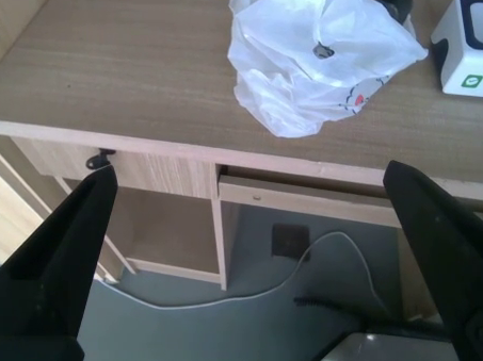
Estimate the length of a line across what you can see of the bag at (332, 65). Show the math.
Real size ≈ 18.1 cm
Edge pixels: (231, 65), (409, 65)
Size in pixels = 409 − 231 = 178 px
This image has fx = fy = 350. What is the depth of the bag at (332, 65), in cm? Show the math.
Distance = focal length × real size ÷ size in pixels = 350 × 18.1 ÷ 178 = 35.6 cm
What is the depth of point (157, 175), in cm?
49.0
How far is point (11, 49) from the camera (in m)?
0.485
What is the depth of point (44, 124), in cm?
41.3
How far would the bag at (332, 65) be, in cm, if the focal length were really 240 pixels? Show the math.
Distance = focal length × real size ÷ size in pixels = 240 × 18.1 ÷ 178 = 24.4 cm
